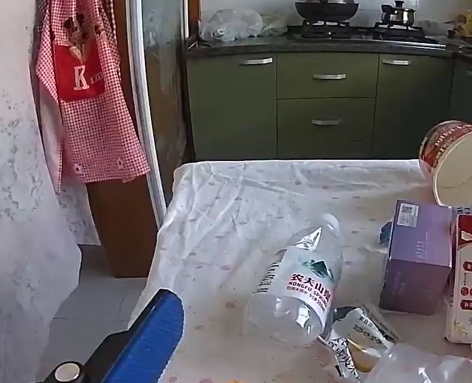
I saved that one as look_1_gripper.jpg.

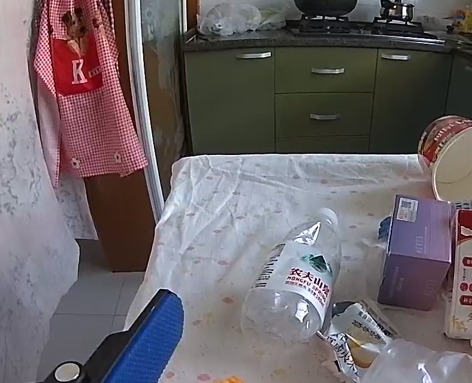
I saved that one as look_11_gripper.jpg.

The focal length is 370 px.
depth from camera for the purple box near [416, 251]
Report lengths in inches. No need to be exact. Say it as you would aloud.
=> Eleven inches.
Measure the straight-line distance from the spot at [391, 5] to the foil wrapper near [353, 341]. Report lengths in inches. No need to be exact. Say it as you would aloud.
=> Seventy-two inches.
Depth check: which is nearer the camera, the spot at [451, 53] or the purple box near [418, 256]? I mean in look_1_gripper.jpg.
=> The purple box near [418, 256].
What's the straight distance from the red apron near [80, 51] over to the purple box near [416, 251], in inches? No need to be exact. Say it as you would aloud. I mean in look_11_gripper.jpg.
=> Forty inches.
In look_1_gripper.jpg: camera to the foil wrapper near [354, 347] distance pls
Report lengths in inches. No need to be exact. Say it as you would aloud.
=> Ten inches.
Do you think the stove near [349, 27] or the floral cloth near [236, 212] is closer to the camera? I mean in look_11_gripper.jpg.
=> The floral cloth.
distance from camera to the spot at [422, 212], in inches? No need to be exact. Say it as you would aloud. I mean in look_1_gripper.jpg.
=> Twelve inches.
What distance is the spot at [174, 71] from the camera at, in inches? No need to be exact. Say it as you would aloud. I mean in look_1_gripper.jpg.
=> Fifty-eight inches.
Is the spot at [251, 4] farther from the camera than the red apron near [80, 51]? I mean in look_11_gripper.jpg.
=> Yes.
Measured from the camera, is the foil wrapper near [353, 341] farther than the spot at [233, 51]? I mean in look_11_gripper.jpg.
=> No.
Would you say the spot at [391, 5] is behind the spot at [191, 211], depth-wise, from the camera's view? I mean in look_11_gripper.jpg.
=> Yes.
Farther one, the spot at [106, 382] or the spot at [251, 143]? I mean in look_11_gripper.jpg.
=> The spot at [251, 143].
